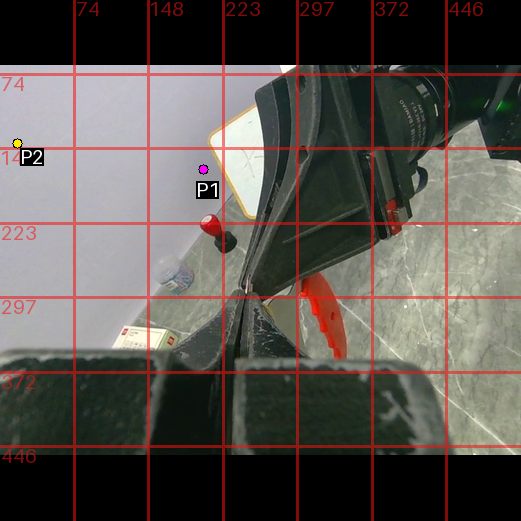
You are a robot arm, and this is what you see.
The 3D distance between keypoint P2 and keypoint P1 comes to 0.338 m.
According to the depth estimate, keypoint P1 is 0.709 m from the camera.
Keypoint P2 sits 0.472 m from the camera.
